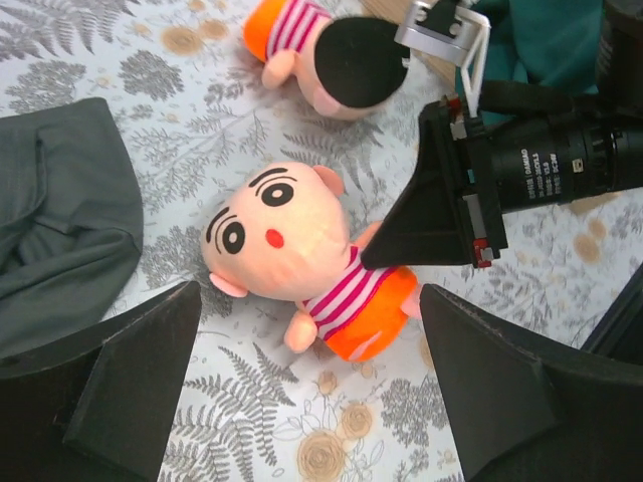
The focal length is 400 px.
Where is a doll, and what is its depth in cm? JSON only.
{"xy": [275, 243], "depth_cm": 26.7}
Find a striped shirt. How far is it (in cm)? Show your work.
Position in the image: (297, 17)
Edge pixels: (277, 18), (305, 42)
Span in pixels = √((305 - 277)² + (42 - 18)²) = 37 px
Physical span ≈ 3.5 cm
Depth = focal length · physical span / span in pixels = 400 · 3.5 / 37 = 37.8 cm
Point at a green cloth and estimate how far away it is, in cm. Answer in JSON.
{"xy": [544, 44], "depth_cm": 41.2}
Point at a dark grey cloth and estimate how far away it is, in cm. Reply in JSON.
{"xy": [70, 193], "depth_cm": 32.3}
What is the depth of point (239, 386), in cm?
31.4
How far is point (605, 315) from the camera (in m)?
0.452
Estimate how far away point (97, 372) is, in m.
0.079
